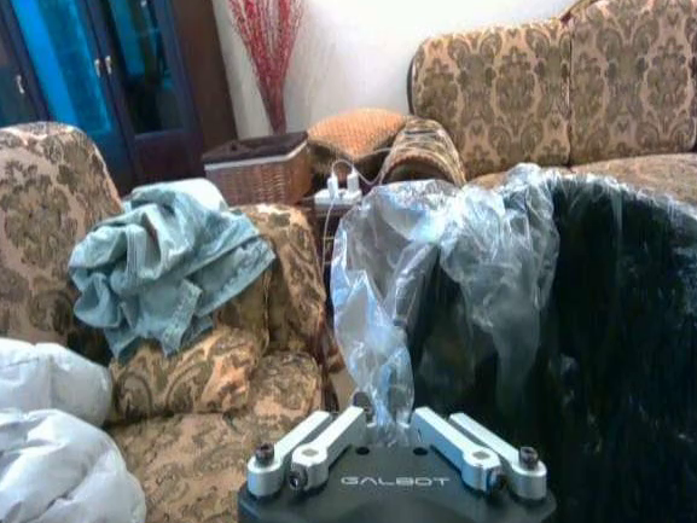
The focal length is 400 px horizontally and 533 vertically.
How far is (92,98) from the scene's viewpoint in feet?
7.381

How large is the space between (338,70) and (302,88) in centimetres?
23.6

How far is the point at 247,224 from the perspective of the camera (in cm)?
107.7

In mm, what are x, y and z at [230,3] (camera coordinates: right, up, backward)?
(-634, 1041, -2143)

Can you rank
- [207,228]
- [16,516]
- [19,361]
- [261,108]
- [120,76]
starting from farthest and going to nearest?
[261,108]
[120,76]
[207,228]
[19,361]
[16,516]

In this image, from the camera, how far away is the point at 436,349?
0.193m

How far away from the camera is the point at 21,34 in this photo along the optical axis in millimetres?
2222

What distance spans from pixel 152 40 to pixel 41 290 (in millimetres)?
1446

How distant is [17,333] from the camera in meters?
0.907

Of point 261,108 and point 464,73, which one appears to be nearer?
point 464,73

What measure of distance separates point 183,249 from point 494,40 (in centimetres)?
163.4

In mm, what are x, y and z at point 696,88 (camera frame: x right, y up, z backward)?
(1580, 588, -1726)

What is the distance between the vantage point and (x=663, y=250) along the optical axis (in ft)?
0.700

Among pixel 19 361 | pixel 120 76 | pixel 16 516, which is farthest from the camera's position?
pixel 120 76

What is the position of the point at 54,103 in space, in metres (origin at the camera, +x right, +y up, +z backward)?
(-1.676, 0.677, -2.305)

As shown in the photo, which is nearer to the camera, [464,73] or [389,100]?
[464,73]

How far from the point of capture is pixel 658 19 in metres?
1.719

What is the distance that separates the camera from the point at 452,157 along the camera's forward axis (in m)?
1.672

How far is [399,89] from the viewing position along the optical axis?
2279 millimetres

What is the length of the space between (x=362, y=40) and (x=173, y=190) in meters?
1.540

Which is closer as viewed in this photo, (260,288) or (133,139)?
(260,288)

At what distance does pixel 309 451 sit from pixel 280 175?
1.644 m
